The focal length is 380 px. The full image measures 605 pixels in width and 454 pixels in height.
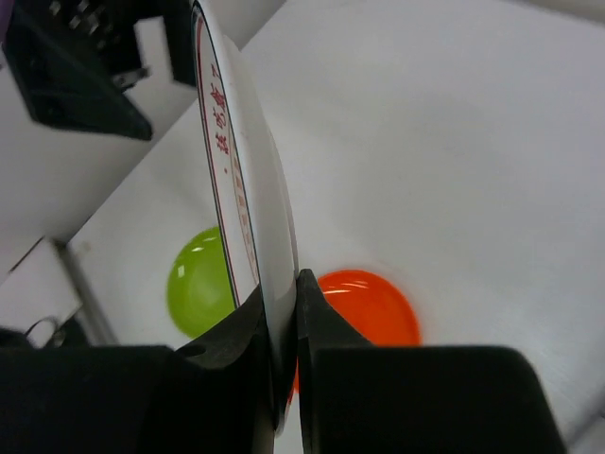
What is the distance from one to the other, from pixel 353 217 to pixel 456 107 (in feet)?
0.590

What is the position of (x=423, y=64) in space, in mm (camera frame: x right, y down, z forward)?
(156, -215, 484)

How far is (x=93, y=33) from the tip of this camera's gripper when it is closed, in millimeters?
252

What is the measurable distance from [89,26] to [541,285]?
0.432 m

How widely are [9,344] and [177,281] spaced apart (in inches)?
7.91

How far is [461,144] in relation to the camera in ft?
1.392

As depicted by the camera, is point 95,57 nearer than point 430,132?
Yes

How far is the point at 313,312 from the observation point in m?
0.097

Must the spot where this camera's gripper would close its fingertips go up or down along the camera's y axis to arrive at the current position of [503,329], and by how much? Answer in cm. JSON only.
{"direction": "down", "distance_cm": 7.4}

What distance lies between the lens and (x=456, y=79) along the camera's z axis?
456mm

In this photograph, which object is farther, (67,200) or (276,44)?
(67,200)

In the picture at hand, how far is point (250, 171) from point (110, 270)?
1.887 feet

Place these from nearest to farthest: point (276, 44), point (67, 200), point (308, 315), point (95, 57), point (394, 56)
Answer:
point (308, 315), point (95, 57), point (394, 56), point (276, 44), point (67, 200)

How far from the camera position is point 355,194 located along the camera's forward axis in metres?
0.458

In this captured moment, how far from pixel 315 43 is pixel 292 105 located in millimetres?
116

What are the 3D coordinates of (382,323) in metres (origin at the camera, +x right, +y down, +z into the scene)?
(0.080, 0.097, 0.384)

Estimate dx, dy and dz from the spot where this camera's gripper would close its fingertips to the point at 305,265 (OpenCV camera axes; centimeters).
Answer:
(0.7, 2.4, 30.2)

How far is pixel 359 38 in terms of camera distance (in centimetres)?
54.5

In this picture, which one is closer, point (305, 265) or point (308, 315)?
point (308, 315)

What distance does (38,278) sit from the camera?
0.645 m

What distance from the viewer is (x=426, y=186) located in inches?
16.68

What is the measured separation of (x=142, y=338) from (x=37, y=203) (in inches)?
12.98

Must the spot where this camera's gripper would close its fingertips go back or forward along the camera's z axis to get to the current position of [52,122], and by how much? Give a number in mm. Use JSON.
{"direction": "forward", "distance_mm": 97}

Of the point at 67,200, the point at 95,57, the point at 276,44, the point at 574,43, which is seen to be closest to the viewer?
the point at 95,57

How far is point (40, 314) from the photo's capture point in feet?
2.000

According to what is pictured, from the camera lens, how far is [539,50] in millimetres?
427

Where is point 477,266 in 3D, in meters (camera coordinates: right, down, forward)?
(0.174, 0.037, 0.373)
